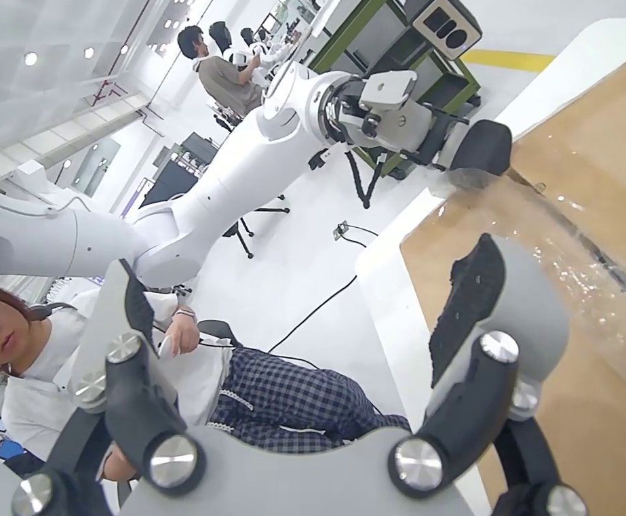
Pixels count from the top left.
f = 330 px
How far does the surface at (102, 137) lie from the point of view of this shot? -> 4940 millimeters
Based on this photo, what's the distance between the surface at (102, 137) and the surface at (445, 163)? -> 6106 millimeters
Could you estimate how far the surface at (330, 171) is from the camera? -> 2859 millimeters
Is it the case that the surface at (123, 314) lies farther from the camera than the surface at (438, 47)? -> no
